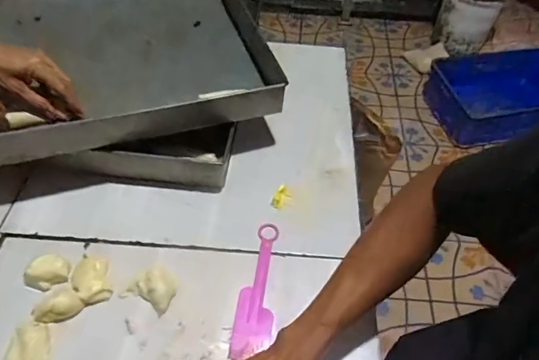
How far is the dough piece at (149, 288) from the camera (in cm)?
53.0
